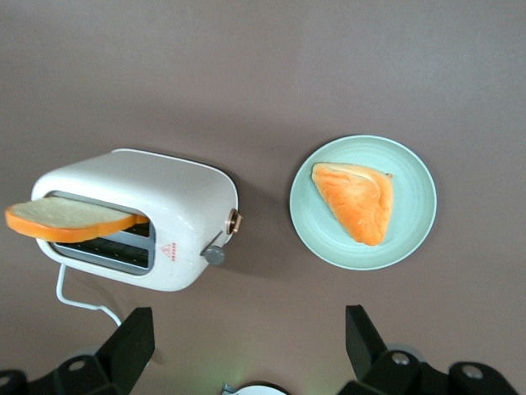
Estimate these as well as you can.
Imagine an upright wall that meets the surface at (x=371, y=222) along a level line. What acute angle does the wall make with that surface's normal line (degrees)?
35°
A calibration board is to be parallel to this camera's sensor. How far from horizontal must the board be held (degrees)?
21°
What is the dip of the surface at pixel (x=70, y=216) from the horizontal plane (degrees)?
85°
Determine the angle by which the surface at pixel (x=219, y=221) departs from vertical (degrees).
1°
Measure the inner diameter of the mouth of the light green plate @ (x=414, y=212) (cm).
18 centimeters
